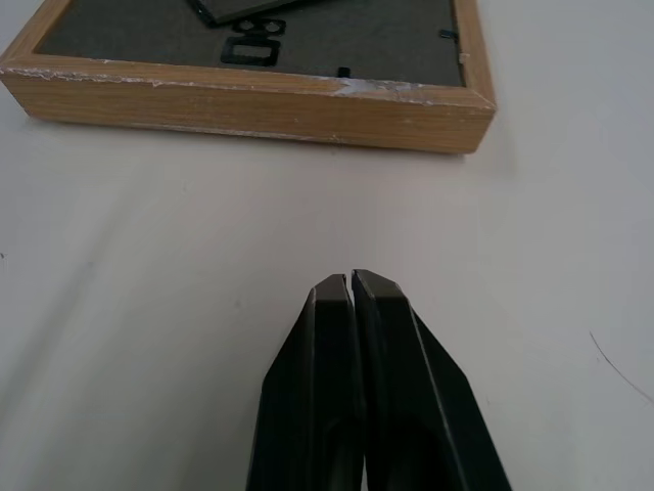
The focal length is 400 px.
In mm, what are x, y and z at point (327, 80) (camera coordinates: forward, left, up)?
(127, -2, 52)

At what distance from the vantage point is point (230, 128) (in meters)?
0.138

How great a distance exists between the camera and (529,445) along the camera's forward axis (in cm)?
9.6

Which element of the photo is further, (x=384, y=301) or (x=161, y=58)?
(x=161, y=58)

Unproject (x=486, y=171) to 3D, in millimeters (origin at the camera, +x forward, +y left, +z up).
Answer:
(140, -58, 26)

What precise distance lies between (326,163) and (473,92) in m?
0.052

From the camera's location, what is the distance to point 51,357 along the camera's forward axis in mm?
105

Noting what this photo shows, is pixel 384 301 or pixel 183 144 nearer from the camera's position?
pixel 384 301

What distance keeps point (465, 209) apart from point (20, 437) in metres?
0.137

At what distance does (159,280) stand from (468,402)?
89 millimetres

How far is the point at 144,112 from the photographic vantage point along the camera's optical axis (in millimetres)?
135

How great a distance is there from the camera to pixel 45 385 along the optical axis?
10.1cm

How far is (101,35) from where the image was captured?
0.140 meters

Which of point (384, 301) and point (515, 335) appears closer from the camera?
point (384, 301)

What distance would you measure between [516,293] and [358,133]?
70 millimetres

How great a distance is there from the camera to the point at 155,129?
14.4 centimetres

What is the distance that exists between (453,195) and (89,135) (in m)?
0.131

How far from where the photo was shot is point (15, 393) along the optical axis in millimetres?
100

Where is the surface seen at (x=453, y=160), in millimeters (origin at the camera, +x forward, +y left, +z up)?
(142, -47, 30)

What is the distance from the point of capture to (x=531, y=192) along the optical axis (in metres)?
0.135

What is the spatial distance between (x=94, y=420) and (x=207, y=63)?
0.110m
